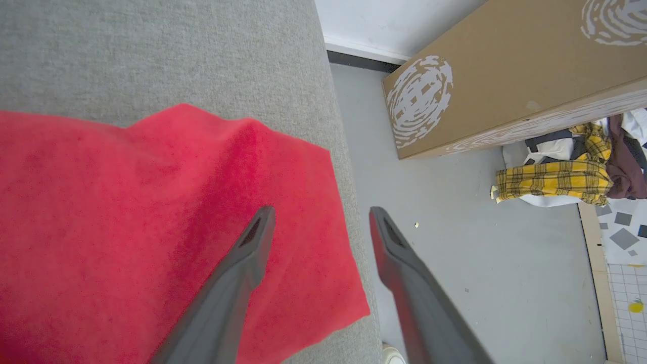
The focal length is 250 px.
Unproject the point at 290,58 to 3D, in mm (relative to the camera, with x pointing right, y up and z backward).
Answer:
(-24, 92, -186)

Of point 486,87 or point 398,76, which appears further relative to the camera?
point 398,76

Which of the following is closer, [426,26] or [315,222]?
[315,222]

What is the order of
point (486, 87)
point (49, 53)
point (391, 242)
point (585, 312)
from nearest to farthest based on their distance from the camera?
point (391, 242), point (49, 53), point (486, 87), point (585, 312)

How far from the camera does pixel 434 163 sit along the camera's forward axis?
785 mm

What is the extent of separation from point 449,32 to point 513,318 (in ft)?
3.076

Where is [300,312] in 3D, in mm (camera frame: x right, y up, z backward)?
(-13, -77, -145)

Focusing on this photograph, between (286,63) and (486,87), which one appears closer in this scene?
(286,63)

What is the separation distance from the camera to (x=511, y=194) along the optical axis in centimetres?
93.0

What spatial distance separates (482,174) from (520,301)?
47.7cm

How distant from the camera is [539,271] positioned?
3.138 feet

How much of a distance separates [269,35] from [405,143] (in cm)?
56.9

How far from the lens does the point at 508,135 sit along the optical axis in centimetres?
61.2

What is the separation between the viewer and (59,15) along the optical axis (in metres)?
0.112

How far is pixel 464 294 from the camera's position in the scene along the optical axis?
0.743 metres

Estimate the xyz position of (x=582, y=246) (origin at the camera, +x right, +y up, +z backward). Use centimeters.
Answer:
(127.7, -32.7, -116.9)

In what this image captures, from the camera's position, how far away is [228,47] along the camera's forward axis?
157 mm

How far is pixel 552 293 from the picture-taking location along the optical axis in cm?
97.4

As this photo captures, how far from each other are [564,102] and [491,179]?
1.923 feet

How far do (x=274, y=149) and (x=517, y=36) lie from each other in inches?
20.72

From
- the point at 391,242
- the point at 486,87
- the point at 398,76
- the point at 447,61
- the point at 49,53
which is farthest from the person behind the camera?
the point at 398,76

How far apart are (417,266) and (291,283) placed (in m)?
0.091

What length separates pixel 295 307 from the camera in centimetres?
14.4
